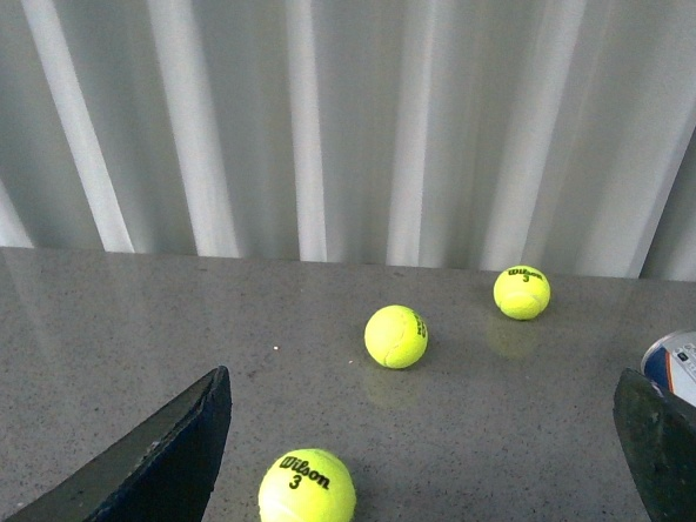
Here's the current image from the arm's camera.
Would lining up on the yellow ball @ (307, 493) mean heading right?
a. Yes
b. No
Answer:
b
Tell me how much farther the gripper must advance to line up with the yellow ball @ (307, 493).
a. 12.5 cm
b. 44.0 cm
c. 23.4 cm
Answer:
a
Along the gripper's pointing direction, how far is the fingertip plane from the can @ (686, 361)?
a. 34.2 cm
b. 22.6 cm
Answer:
b
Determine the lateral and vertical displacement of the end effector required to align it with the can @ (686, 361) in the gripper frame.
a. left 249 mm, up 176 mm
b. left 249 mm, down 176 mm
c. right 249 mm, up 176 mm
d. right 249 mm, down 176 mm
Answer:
d
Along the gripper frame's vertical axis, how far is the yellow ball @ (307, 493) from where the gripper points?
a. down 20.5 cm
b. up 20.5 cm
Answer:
a
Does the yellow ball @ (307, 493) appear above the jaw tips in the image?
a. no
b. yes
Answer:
a
